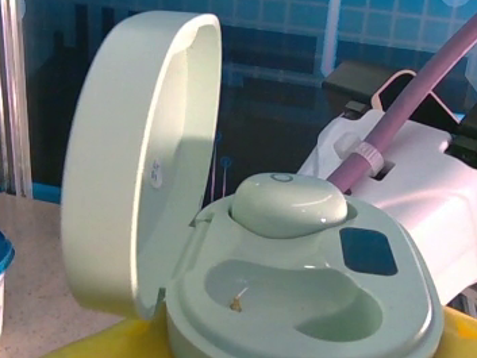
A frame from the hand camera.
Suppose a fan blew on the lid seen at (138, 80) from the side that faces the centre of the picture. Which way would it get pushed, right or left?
Left
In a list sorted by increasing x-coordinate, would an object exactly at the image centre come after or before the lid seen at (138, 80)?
After
